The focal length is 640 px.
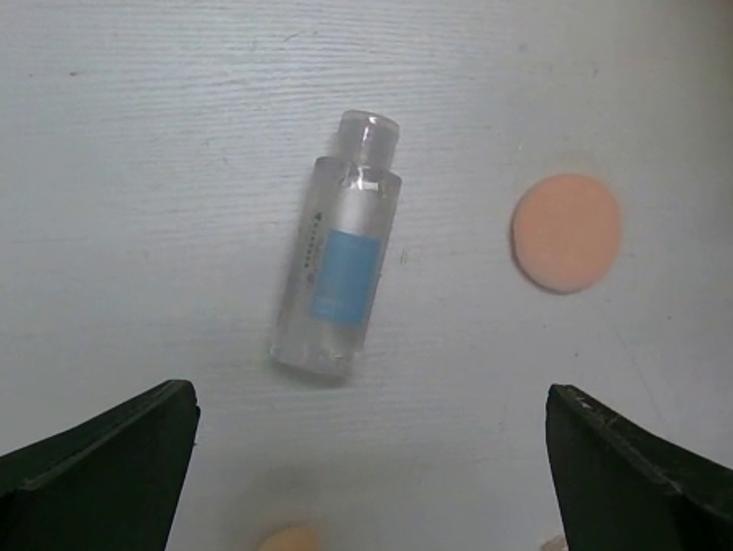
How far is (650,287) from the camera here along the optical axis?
340mm

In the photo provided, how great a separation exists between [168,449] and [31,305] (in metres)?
0.20

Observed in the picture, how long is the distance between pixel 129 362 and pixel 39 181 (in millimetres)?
91

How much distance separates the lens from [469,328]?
0.33 m

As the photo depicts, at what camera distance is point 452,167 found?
1.063ft

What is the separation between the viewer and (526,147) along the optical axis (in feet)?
1.08

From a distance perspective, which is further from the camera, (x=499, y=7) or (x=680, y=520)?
(x=499, y=7)

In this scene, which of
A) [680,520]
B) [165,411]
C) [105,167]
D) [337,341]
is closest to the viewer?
[680,520]

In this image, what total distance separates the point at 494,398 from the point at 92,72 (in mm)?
249

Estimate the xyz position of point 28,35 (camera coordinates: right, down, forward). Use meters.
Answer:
(-0.150, -0.106, 0.297)

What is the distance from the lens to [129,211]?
0.998 feet

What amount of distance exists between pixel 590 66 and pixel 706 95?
6.8 centimetres

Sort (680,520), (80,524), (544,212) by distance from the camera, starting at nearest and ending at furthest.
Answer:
(680,520), (80,524), (544,212)

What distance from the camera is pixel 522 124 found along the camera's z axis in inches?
12.93

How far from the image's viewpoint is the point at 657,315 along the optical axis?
341mm

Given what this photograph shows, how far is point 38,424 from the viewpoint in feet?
0.98

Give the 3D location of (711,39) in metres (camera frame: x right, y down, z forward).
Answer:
(0.184, -0.125, 0.341)

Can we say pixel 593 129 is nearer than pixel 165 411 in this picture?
No

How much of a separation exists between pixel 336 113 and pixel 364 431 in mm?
157

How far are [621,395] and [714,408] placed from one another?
2.31 inches

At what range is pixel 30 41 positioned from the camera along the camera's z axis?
29.7cm

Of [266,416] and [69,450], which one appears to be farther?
[266,416]

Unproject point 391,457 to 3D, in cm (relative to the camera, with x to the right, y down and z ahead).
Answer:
(1.3, 9.3, 32.3)
